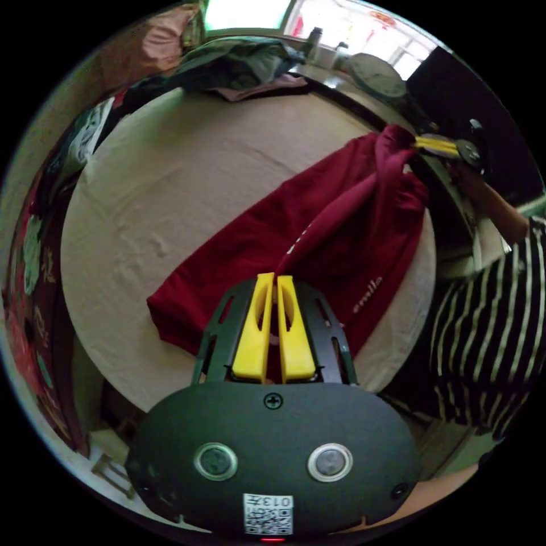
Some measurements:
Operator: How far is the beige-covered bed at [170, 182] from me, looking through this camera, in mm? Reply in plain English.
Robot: Relative to the camera, the beige-covered bed at [170, 182] sits at a depth of 196 mm.
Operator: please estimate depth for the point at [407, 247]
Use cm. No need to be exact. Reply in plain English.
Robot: The point at [407, 247] lies at roughly 26 cm from the camera.
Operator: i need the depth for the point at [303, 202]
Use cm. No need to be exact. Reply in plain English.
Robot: The estimated depth of the point at [303, 202] from the camera is 22 cm.
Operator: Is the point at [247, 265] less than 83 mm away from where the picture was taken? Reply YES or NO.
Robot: NO
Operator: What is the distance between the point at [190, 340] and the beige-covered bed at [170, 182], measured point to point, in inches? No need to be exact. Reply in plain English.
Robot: The distance separating the point at [190, 340] and the beige-covered bed at [170, 182] is roughly 9 in.
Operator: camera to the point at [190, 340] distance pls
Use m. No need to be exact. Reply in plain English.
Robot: The point at [190, 340] lies at roughly 0.17 m from the camera.
